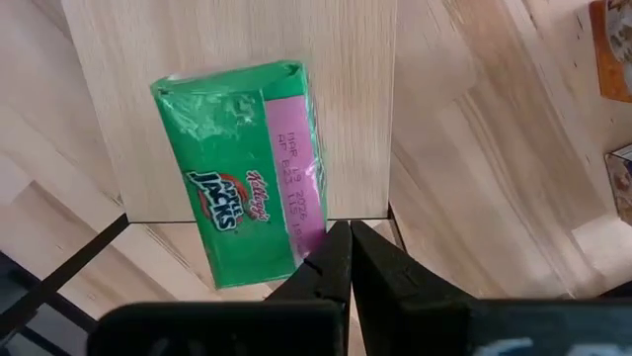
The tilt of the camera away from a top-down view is 23°.
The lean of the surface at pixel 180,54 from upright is 90°.
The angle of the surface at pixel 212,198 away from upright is 89°.
